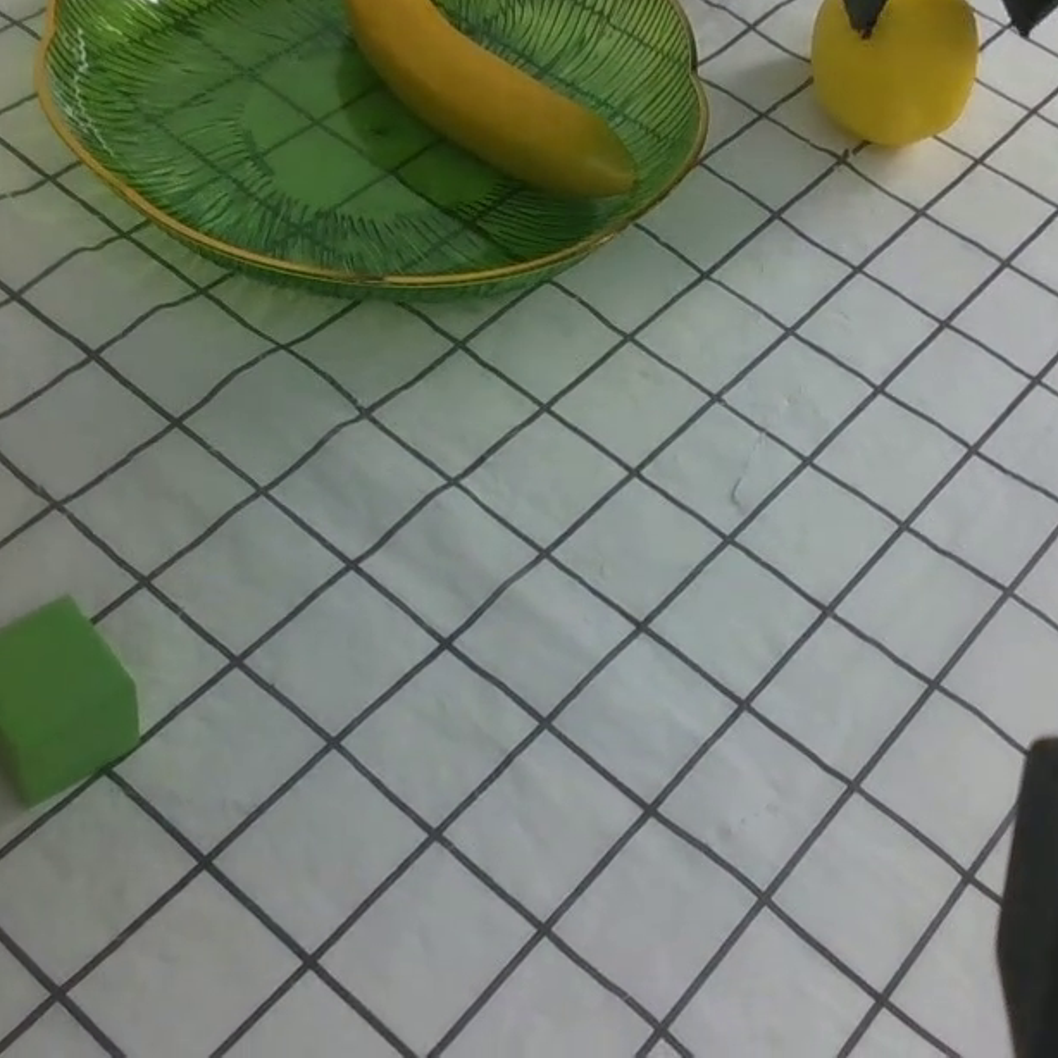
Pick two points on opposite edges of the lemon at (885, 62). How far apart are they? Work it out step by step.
Actual size ≈ 6.9 cm
Edges: (813, 84), (978, 34)
Size in the image = √((978 − 813)² + (84 − 34)²) = 172 px
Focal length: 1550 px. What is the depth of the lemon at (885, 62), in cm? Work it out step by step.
Distance = focal length × actual size ÷ size in the image = 1550 × 6.9 ÷ 172 = 62.2 cm
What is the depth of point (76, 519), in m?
0.500
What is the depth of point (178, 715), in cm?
45.8
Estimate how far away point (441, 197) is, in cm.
60.6
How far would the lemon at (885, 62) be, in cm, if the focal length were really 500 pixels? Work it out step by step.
Distance = focal length × actual size ÷ size in the image = 500 × 6.9 ÷ 172 = 20.1 cm
